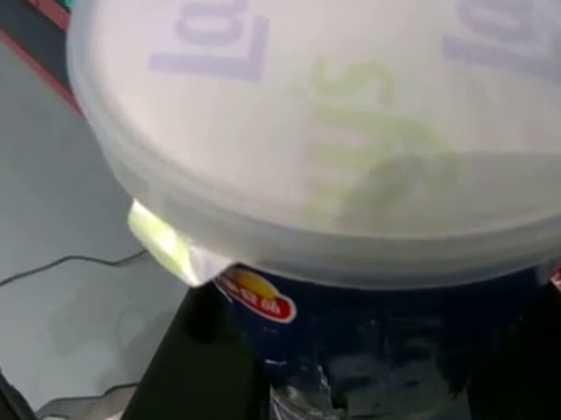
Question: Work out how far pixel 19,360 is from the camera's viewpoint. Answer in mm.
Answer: 1282mm

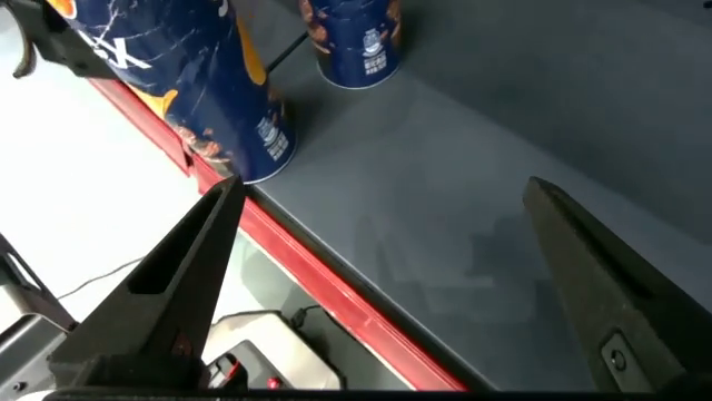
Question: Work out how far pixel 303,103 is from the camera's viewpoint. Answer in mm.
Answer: 270mm

